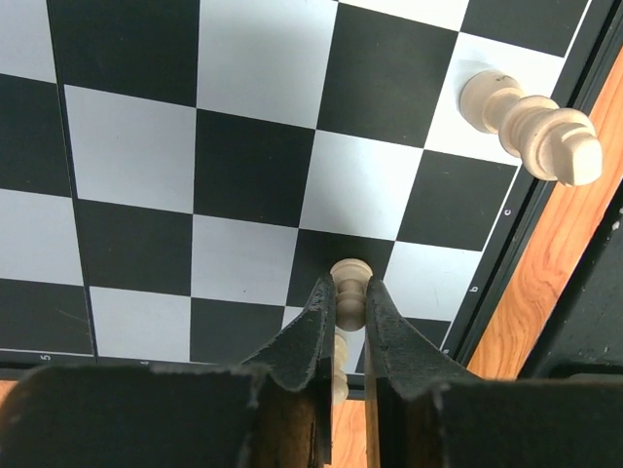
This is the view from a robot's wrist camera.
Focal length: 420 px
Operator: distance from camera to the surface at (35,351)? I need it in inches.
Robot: 6.9 in
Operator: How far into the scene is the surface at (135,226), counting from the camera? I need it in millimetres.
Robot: 148 mm
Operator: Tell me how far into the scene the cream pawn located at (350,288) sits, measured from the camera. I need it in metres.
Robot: 0.141 m
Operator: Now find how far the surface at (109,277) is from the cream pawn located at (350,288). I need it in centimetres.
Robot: 8.7 cm
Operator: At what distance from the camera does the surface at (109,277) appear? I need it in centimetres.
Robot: 15.8 cm
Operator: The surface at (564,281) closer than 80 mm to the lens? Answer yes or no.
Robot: no
